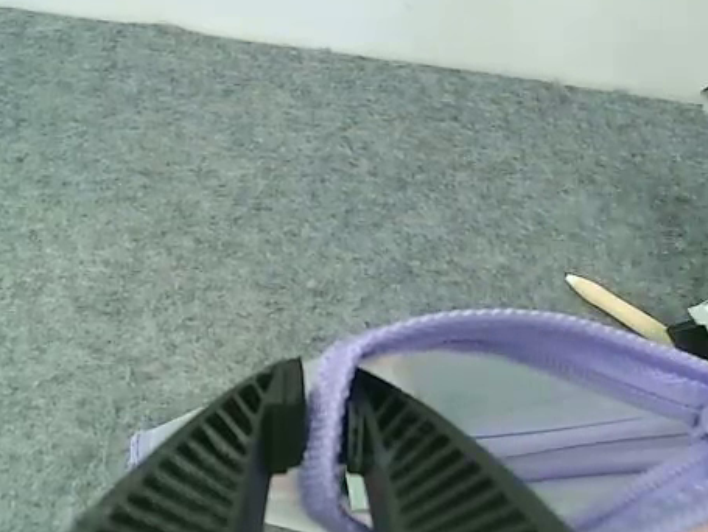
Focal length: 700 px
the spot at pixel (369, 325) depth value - 330 mm
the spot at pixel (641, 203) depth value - 388 mm
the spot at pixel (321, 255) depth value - 342 mm
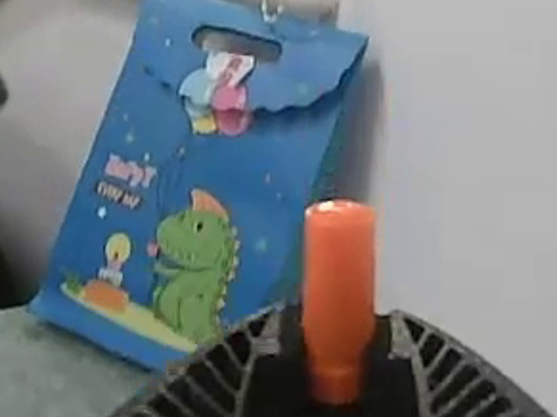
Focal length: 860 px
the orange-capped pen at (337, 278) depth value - 121 mm
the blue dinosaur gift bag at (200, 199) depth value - 620 mm
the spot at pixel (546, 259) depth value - 512 mm
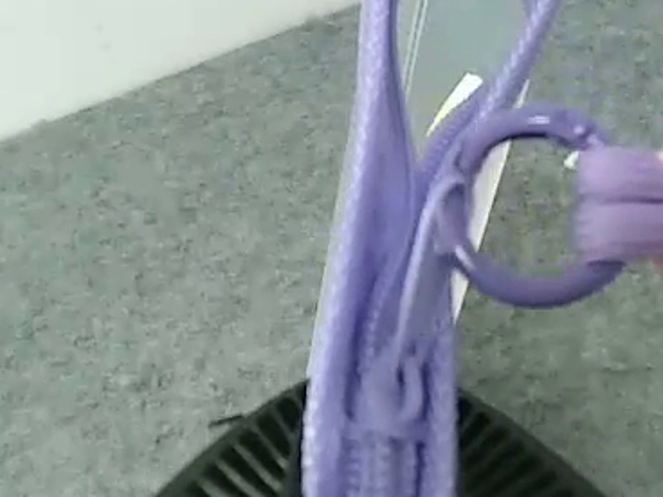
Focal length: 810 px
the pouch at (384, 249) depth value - 112 mm
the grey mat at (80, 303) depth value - 336 mm
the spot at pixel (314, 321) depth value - 313 mm
